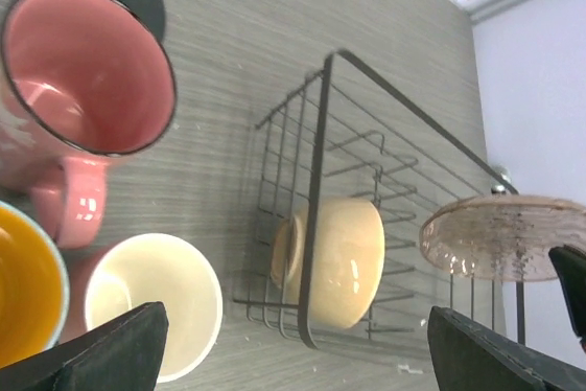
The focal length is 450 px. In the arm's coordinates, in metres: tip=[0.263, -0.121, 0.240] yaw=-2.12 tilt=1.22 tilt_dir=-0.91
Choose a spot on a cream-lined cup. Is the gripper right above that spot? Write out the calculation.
Cream-lined cup: at (154, 269)
Where the gripper would land: (66, 326)
Offset right in the image: about 0.029 m
Offset up in the image: about 0.035 m
Image right, in the arm's axes = (cos(yaw), sin(yaw)) = (cos(-2.12), sin(-2.12)) = (-0.522, -0.853)
Image up, in the arm's axes = (-sin(yaw), cos(yaw)) = (0.853, -0.522)
Move = offset right * image right + offset up * image up = 0.029 * (-0.522, -0.853) + 0.035 * (0.853, -0.522) = (0.015, -0.043) m
New position = tip + move = (0.263, -0.121) + (0.015, -0.043) = (0.278, -0.164) m
Length of the move = sqrt(0.015^2 + (-0.043)^2) = 0.046 m
Lined up (within 0.02 m)? 0.046 >= 0.02, so no
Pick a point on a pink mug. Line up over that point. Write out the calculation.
Pink mug: at (70, 101)
Where the gripper would land: (66, 326)
Offset right in the image: about -0.018 m
Offset up in the image: about 0.156 m
Image right, in the arm's axes = (cos(yaw), sin(yaw)) = (cos(-2.12), sin(-2.12)) = (-0.522, -0.853)
Image up, in the arm's axes = (-sin(yaw), cos(yaw)) = (0.853, -0.522)
Move = offset right * image right + offset up * image up = -0.018 * (-0.522, -0.853) + 0.156 * (0.853, -0.522) = (0.142, -0.066) m
New position = tip + move = (0.263, -0.121) + (0.142, -0.066) = (0.405, -0.187) m
Length of the move = sqrt(0.142^2 + (-0.066)^2) = 0.157 m
Already lined up (within 0.02 m)? 0.157 >= 0.02, so no
